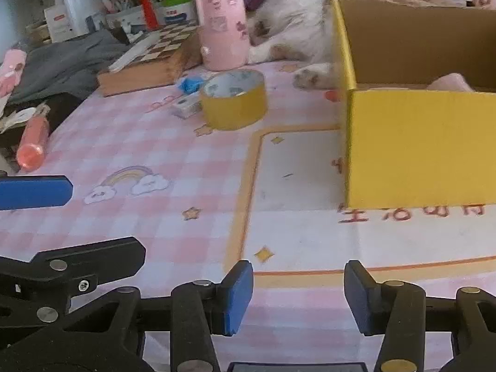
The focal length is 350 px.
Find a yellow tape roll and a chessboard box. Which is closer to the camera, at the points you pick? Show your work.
Yellow tape roll: pixel (233, 100), depth ≈ 38.4 cm
Chessboard box: pixel (149, 61), depth ≈ 51.1 cm
Comparison: 38.4 < 51.1
Answer: yellow tape roll
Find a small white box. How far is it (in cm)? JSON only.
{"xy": [185, 107], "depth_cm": 43.0}
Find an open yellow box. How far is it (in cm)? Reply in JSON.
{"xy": [470, 150], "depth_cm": 23.6}
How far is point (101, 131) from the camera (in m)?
0.444
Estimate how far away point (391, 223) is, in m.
0.278
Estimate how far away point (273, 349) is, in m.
0.247
